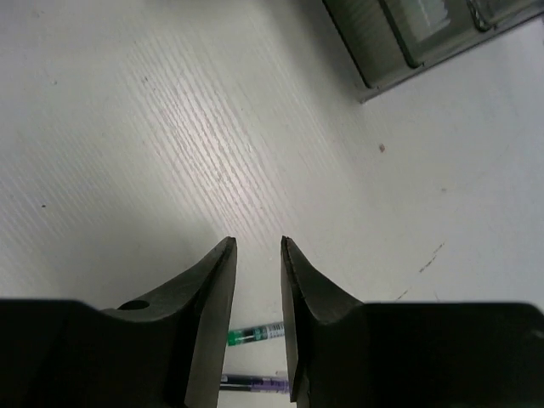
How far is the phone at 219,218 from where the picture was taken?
I can't spot any phone.
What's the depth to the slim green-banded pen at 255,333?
Maybe 9.6 inches.
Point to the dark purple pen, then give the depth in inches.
251,382, 9.6 inches
